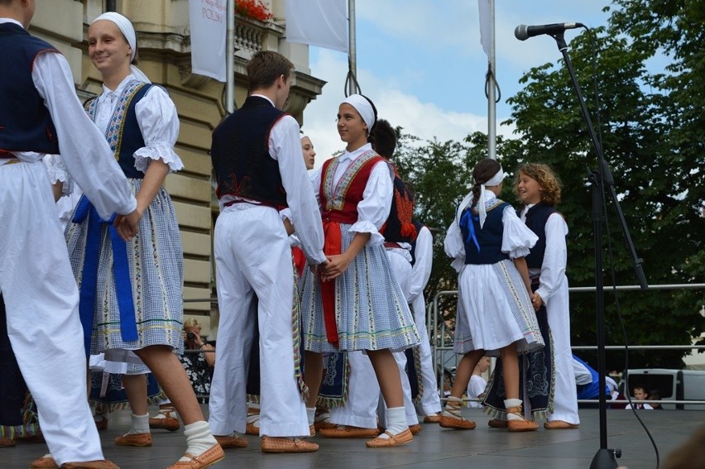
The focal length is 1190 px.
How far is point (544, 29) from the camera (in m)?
5.824
